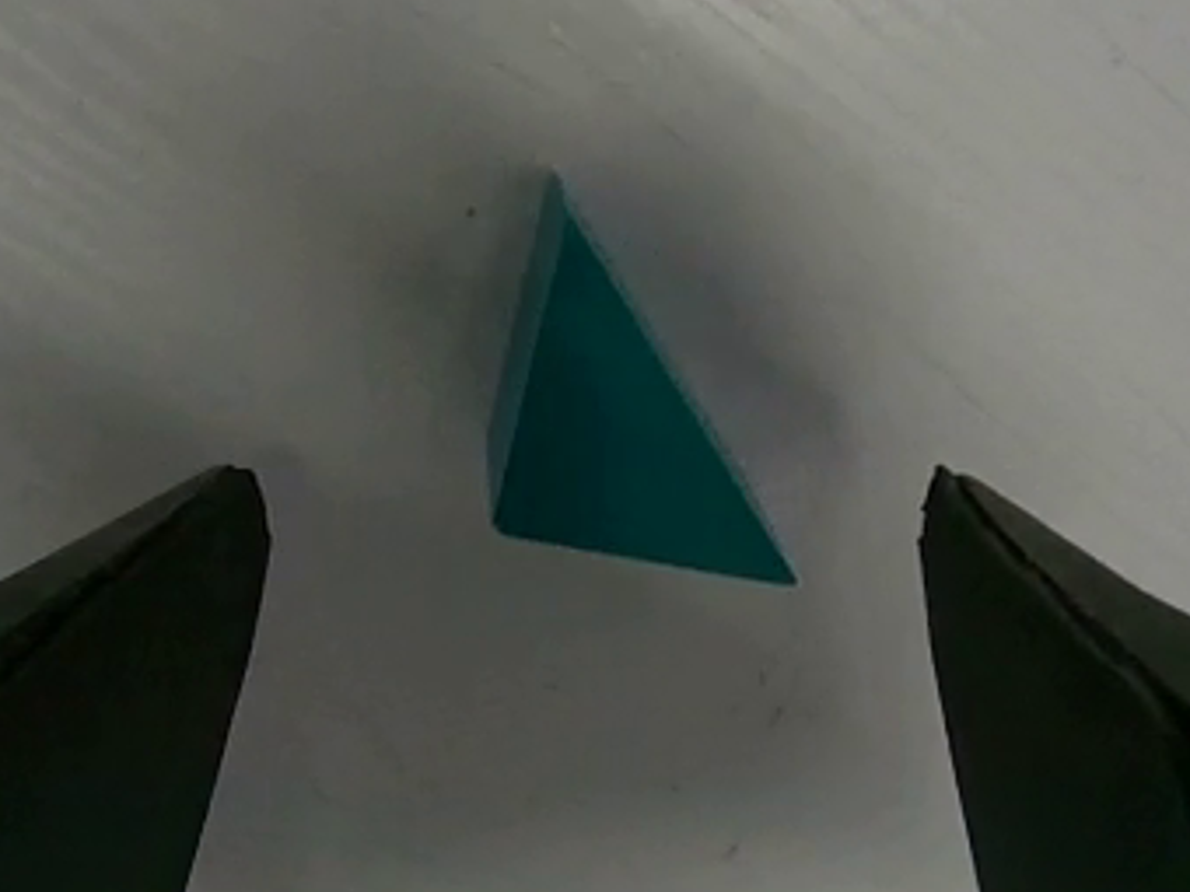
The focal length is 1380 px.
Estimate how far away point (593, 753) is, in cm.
18.3
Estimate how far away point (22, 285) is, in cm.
15.4
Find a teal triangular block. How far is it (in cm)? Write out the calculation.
Position in the image: (614, 466)
Edges: (494, 490), (676, 378)
Apparent size = sqrt((676 - 494)**2 + (490 - 378)**2) = 214 px
True size ~ 2.2 cm
Depth = focal length * true size / apparent size = 1380 * 2.2 / 214 = 14.2 cm
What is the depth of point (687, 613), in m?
0.179
